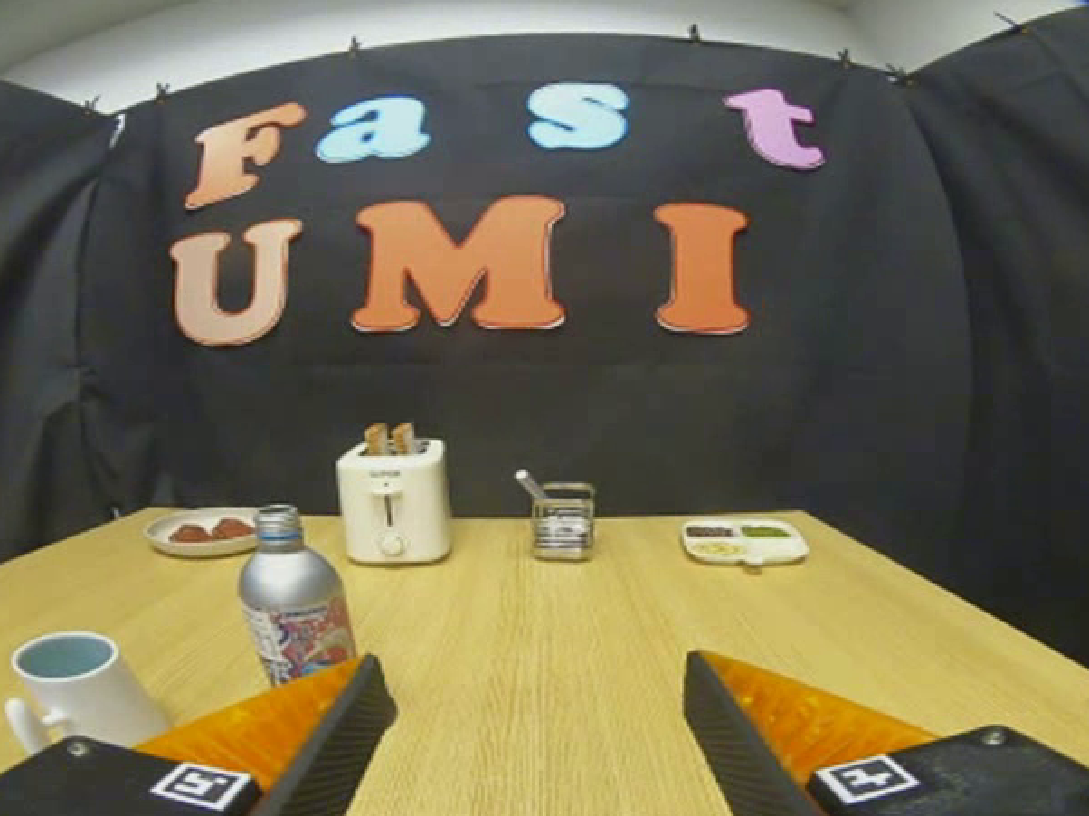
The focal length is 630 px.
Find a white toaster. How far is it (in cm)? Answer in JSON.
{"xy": [393, 485], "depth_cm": 62.4}
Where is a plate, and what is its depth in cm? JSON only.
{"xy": [207, 516], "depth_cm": 79.0}
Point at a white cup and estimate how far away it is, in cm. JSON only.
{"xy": [78, 679], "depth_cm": 19.6}
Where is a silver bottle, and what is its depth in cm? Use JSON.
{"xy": [288, 588], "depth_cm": 28.1}
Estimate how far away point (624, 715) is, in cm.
31.2
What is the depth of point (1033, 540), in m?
0.675
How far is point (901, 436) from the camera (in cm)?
82.5
